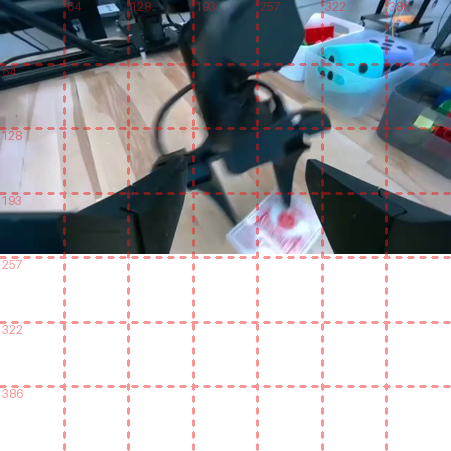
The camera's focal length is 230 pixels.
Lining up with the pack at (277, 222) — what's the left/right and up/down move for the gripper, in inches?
Jog 1.9 in to the right and 5.4 in down.
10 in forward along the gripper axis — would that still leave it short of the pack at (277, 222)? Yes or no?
No.
